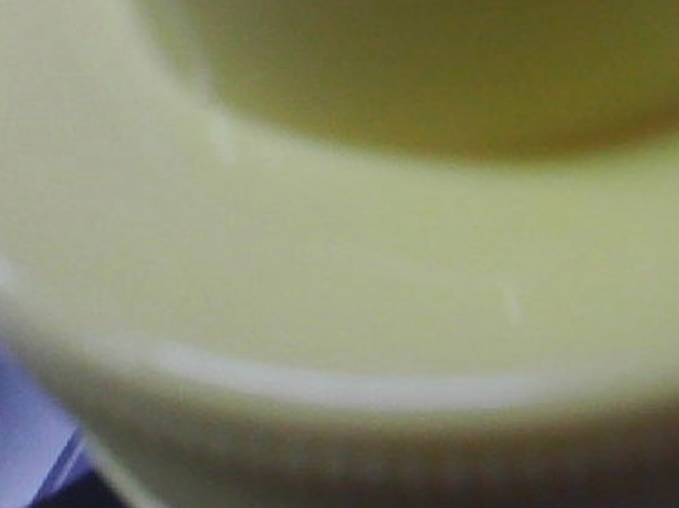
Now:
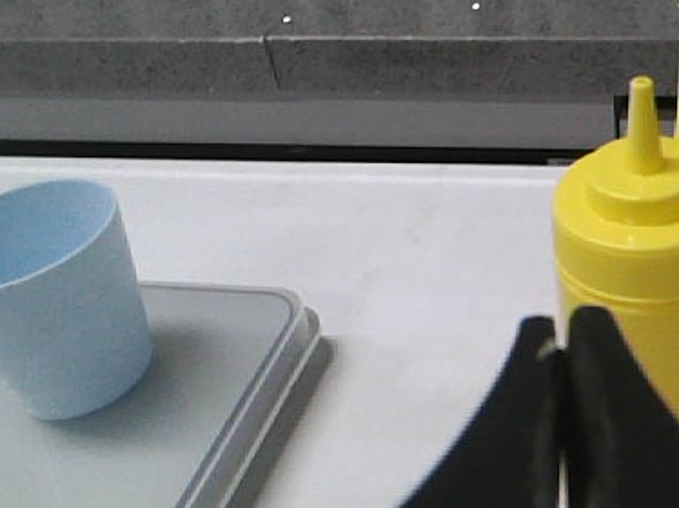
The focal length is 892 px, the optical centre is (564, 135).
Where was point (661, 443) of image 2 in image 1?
on the gripper
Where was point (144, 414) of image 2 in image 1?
out of view
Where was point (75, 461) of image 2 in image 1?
out of view
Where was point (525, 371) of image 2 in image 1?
on the gripper
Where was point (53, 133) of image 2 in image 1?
out of view
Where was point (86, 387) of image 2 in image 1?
out of view
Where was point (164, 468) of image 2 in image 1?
out of view
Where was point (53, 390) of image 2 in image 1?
out of view
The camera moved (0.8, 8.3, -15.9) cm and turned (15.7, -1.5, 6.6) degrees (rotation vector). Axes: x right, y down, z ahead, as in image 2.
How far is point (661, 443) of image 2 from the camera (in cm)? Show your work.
Match in image 1: it moves with the camera, so can't triangulate
Depth by eye ≈ 8.1 cm
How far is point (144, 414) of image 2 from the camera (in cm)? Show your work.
Match in image 1: out of view, so can't triangulate
Depth by eye ≈ 38.7 cm
